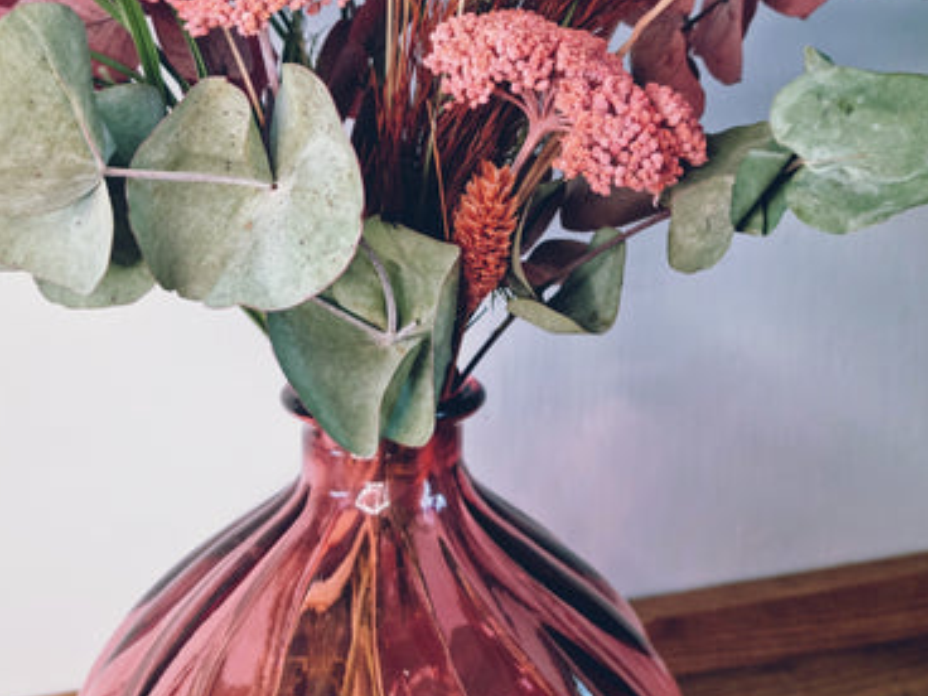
### the depth at the red glass vase at column 382, row 654?
(A) 91.5 cm (B) 183.4 cm (C) 22.8 cm (D) 45.7 cm
D

### I want to know how far the pink yarrow flower at column 571, row 99 is from the camera.
(A) 41.7 cm (B) 73.3 cm
A

### will need to grip the green eucalyptus leaf at column 248, row 195, how wide is it
(A) 10.1 cm (B) 5.3 cm
B

### how long is the vase neck actually, not in the image
(A) 1.1 cm (B) 2.1 cm (C) 0.6 cm (D) 4.1 cm
D

### Say the depth of the vase neck.
(A) 86.1 cm (B) 155.1 cm (C) 47.8 cm
C

### What's the span of the vase rim along its longest direction?
(A) 7.5 cm (B) 2.4 cm (C) 3.5 cm (D) 5.1 cm
D

### Guess how far the vase rim is from the lens.
(A) 47.7 cm (B) 13.1 cm (C) 25.0 cm
A

